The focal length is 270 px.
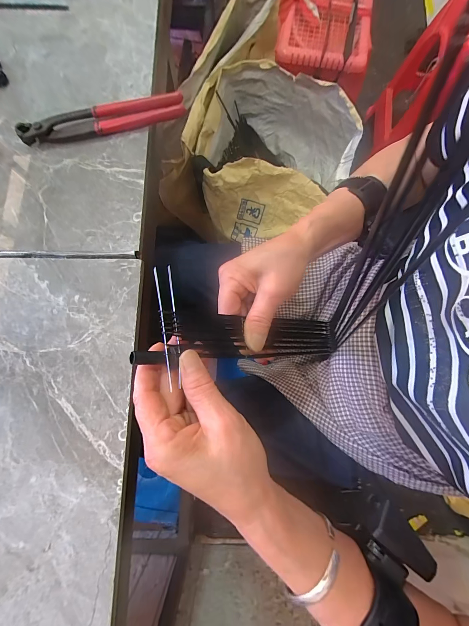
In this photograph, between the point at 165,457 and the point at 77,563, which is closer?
the point at 165,457

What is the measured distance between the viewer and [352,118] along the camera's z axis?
54.0 cm

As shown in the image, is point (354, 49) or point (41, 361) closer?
point (41, 361)

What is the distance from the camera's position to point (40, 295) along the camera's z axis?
0.995ft

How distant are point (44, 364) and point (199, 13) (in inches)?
61.54

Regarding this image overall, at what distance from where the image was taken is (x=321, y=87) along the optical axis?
1.778 ft

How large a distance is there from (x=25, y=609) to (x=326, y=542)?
28.0 centimetres

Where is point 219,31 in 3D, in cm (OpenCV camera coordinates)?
(-3.0, -54.2, 52.0)

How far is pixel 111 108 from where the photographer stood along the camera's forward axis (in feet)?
1.097

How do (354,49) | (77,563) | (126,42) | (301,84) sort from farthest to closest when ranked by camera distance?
(354,49) → (301,84) → (126,42) → (77,563)

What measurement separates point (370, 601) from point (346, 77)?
1027 millimetres

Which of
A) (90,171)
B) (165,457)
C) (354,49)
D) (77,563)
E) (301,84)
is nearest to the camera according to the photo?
(165,457)

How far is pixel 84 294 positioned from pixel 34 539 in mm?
241

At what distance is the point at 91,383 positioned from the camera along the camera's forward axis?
11.18 inches

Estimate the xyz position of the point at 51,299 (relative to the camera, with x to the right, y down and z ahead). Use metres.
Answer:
(-0.205, -0.015, 0.303)

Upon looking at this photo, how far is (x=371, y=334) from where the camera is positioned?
0.339 meters

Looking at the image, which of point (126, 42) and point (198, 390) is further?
point (126, 42)

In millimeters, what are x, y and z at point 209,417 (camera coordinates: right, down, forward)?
(-17, 72, 187)

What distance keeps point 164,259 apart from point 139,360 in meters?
0.302

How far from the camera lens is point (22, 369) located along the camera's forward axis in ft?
0.942

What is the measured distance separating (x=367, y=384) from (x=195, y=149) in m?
0.509

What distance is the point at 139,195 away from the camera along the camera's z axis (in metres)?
0.325

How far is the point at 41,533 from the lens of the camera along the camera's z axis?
0.842 feet
